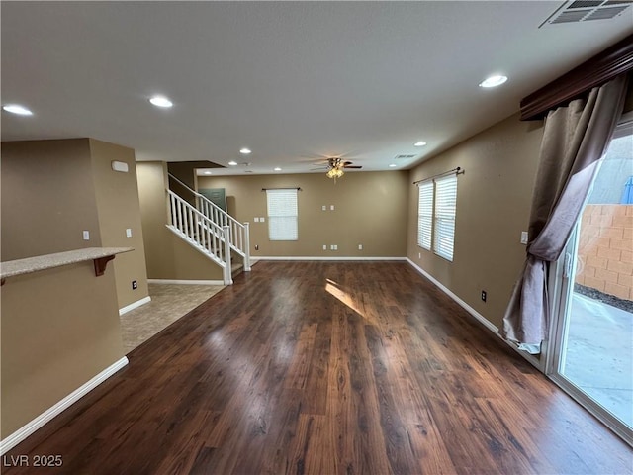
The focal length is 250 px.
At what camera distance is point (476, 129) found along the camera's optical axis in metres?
3.10

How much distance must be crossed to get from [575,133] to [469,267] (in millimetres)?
2091

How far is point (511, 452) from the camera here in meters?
1.49

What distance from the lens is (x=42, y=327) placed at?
1737 mm

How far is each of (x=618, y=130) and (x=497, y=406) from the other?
2.10 meters

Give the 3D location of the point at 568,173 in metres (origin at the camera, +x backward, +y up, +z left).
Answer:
(-1.83, 0.47, -1.85)

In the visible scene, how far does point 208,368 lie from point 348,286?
292cm

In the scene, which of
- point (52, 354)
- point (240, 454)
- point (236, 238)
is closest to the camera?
point (240, 454)

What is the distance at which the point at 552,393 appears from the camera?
77.5 inches

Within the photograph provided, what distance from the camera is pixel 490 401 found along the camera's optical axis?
189 cm

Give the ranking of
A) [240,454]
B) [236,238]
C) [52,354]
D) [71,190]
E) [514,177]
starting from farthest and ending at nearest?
[236,238] > [71,190] > [514,177] > [52,354] > [240,454]

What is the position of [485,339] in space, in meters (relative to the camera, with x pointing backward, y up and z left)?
(-2.77, -1.13, -1.86)

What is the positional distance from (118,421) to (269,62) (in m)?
2.65

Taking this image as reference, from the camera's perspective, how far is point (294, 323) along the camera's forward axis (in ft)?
10.6

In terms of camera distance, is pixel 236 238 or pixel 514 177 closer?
pixel 514 177

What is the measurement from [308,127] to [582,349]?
11.0 feet

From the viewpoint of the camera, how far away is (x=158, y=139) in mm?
3277

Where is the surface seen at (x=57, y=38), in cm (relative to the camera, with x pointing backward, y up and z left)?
(-134, 107, 139)

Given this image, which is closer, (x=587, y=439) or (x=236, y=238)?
(x=587, y=439)

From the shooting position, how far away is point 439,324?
10.4 ft

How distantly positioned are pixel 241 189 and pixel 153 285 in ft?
11.2

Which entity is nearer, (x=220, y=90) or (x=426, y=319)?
(x=220, y=90)

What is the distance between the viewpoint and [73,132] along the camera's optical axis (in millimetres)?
2908
